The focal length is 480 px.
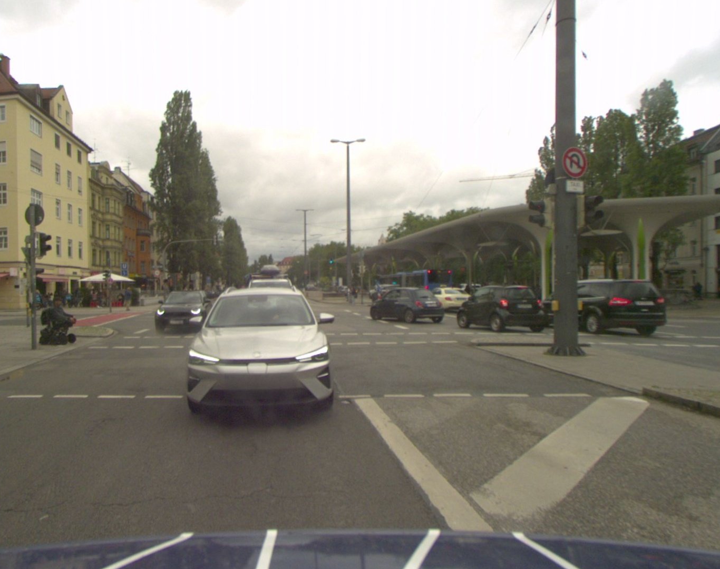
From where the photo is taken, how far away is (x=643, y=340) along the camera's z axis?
16.0 meters

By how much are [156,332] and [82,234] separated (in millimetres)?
38819

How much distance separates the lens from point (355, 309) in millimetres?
31751

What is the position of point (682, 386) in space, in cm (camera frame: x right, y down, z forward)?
(460, 151, 808)

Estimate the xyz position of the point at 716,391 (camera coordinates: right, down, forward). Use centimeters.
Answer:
(491, 153, 790)

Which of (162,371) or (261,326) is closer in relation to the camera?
(261,326)

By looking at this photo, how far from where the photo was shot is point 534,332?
55.6ft

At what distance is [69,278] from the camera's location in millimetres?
40699

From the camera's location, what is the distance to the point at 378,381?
327 inches

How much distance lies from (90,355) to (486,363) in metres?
9.49

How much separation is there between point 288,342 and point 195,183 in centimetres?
6702

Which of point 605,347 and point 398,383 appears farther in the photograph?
point 605,347

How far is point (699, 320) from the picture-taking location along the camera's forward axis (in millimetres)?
25841

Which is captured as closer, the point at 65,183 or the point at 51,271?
the point at 51,271

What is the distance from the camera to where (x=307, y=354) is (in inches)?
216

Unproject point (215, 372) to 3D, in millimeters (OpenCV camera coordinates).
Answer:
(-1576, 945, 4915)

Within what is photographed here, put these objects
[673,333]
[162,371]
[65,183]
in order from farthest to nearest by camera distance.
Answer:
1. [65,183]
2. [673,333]
3. [162,371]

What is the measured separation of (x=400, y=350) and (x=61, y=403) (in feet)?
25.7

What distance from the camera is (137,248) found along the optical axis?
229 ft

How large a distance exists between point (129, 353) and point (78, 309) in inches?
1126

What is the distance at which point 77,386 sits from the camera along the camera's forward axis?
7.61m

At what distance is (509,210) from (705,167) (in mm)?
42566

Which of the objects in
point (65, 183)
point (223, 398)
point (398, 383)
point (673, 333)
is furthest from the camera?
point (65, 183)
